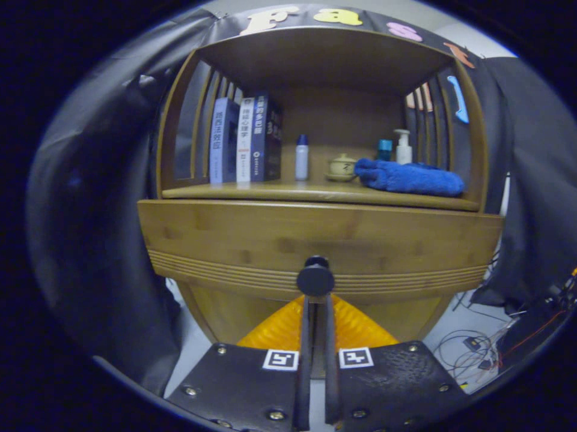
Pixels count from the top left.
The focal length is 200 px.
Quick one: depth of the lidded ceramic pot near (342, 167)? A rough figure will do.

18 inches

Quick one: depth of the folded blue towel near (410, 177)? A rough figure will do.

10 inches

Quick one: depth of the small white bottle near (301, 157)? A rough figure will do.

19 inches

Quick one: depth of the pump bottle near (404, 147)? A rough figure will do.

17 inches

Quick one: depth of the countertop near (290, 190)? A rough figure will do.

10 inches

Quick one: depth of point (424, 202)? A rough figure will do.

9 inches

